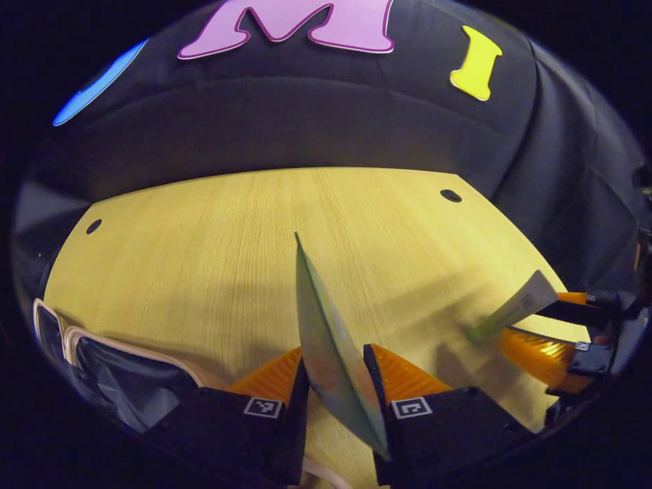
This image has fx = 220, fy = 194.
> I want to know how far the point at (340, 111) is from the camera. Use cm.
About 33.4cm.
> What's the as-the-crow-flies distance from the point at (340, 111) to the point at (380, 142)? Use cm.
My estimate is 12.5cm.
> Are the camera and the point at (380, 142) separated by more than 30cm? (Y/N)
Y
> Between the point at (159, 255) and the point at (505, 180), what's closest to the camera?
Looks like the point at (159, 255).
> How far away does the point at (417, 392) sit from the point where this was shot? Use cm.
The camera is 7.2cm from the point at (417, 392).
